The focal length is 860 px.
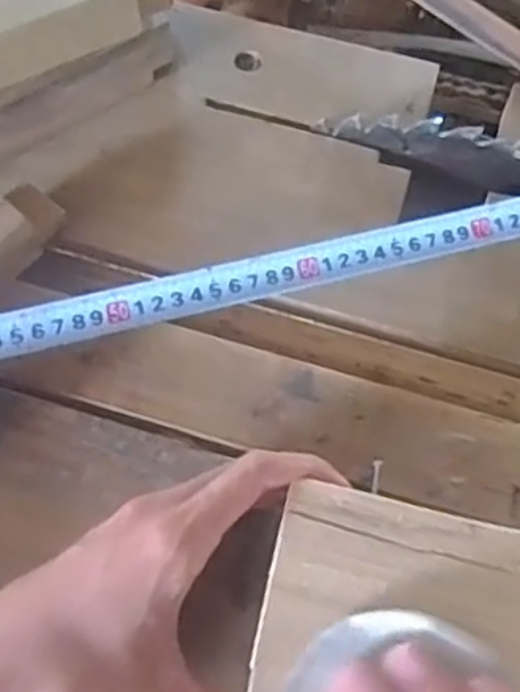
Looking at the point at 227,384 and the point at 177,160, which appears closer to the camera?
the point at 227,384

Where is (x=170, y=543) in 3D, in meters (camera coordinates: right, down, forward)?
(-0.034, 0.075, 0.343)

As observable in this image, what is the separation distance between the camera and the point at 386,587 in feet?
1.148

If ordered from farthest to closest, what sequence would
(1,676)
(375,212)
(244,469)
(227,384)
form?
(375,212)
(227,384)
(244,469)
(1,676)

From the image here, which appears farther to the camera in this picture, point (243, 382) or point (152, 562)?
point (243, 382)

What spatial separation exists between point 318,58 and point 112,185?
0.156 meters

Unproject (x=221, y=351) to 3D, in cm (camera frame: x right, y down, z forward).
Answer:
(-2.0, 0.2, 45.3)

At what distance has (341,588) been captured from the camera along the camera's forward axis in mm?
350

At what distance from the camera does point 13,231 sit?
45.0 cm

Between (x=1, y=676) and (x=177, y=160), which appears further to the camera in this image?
(x=177, y=160)

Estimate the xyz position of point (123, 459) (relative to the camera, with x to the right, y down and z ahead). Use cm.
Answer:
(-6.7, 5.5, 43.3)

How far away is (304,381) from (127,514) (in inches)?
5.01

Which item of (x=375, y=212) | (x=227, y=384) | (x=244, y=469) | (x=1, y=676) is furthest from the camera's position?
(x=375, y=212)

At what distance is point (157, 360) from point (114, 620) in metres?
0.149

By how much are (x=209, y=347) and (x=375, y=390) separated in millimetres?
89

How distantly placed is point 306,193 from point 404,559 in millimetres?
235

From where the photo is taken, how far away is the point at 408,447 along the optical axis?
1.418ft

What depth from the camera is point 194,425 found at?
1.457ft

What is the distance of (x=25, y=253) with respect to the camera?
0.464m

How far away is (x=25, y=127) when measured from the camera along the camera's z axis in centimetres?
49.1

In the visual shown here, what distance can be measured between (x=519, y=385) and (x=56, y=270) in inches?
10.24

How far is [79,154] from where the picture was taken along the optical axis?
0.510m

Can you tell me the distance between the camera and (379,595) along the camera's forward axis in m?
0.349
